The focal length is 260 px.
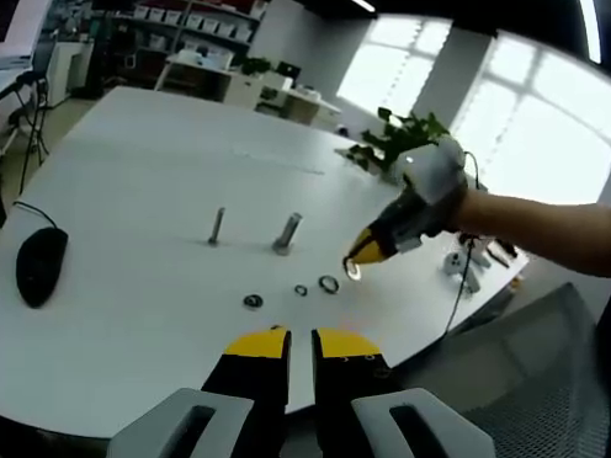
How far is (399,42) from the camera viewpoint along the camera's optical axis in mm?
2978

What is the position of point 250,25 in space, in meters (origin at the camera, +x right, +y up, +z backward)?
(-1.099, 4.177, -4.081)

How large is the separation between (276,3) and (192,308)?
19.797ft

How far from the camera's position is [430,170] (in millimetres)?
259

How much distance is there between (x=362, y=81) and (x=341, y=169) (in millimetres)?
3511

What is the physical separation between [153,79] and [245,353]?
5555 mm

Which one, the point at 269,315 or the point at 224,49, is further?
the point at 224,49

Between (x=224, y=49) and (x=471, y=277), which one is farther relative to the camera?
(x=224, y=49)

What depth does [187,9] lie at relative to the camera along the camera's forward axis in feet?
10.939

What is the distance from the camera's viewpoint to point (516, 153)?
73.23 inches

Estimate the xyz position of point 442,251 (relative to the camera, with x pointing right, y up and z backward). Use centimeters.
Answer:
(41.9, -7.4, -71.8)

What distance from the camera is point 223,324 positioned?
271 mm

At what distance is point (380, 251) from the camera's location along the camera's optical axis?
326mm

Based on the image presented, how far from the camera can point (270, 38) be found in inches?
173.07

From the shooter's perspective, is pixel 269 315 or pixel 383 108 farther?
pixel 383 108

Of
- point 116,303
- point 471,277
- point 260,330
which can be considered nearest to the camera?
point 116,303

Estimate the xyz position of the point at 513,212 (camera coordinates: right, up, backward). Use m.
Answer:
(0.276, 0.017, -0.266)

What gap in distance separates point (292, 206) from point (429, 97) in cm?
293.4

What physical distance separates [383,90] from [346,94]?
0.833 metres

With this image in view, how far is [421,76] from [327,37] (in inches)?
113.30

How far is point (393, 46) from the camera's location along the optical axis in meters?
3.080

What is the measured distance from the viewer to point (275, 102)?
4058mm

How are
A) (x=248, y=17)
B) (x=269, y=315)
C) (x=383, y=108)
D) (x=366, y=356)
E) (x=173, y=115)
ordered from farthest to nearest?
1. (x=248, y=17)
2. (x=383, y=108)
3. (x=173, y=115)
4. (x=269, y=315)
5. (x=366, y=356)
